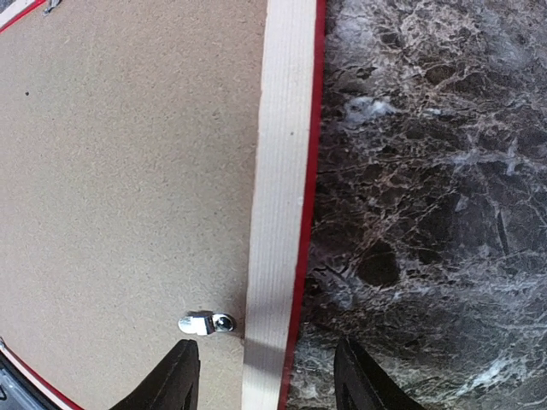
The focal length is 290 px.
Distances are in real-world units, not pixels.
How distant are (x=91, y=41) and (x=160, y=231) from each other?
0.10 m

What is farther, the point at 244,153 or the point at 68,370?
the point at 68,370

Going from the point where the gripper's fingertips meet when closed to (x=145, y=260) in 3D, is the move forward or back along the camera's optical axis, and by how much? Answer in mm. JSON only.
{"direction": "forward", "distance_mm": 25}

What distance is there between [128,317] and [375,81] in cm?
15.0

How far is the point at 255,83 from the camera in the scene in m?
0.09

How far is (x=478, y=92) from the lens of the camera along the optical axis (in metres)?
0.08

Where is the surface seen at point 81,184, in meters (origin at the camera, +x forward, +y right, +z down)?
(0.124, -0.091, -0.010)

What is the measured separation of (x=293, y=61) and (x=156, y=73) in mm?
59

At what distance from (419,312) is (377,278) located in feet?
0.07

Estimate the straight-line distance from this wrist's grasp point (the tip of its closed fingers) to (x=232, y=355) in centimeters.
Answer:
2.7

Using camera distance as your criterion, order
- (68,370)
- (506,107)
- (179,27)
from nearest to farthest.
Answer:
(506,107)
(179,27)
(68,370)

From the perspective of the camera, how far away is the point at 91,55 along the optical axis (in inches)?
4.38

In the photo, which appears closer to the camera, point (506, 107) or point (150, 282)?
point (506, 107)

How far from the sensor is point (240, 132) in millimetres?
97

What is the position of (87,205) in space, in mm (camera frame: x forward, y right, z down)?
(126, -88, 0)

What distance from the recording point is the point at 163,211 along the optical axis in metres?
0.11

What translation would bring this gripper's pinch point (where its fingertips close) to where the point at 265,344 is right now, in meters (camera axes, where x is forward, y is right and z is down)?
(0.000, -0.001, -0.004)

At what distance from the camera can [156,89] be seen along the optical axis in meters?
0.10

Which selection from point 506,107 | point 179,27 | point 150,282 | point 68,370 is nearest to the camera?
point 506,107

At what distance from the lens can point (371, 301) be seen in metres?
0.10

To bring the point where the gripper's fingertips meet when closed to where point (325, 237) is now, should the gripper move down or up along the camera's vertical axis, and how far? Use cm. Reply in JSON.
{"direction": "up", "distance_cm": 4.1}

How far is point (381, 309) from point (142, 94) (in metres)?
0.13

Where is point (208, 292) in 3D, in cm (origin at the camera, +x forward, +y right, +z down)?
(11.1, -2.3, 3.4)

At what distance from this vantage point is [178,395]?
0.07 m

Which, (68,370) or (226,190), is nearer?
(226,190)

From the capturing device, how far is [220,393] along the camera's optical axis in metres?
0.12

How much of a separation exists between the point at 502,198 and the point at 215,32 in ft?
0.39
